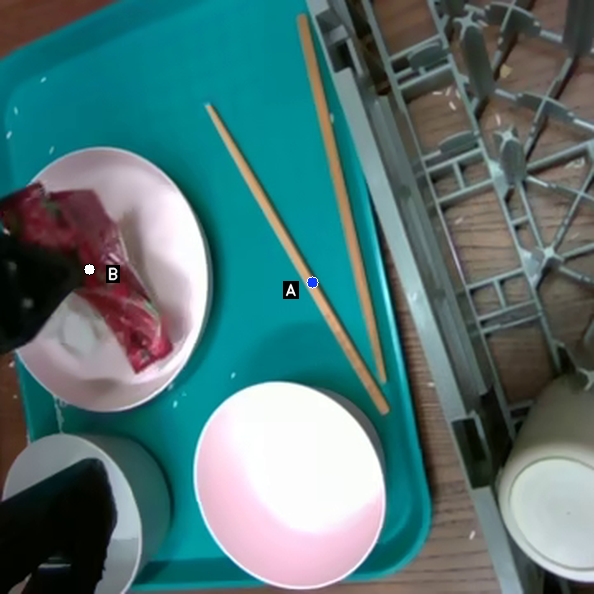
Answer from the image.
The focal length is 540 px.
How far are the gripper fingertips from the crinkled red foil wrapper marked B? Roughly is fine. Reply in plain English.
Distance from the fingertips to the crinkled red foil wrapper marked B: 31 centimetres.

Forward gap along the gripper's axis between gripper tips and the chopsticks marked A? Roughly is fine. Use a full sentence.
Depth-wise, along the approach, the chopsticks marked A lies in front of the fingers by 24 centimetres.

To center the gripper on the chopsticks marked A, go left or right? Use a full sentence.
The chopsticks marked A lies to the gripper's left.

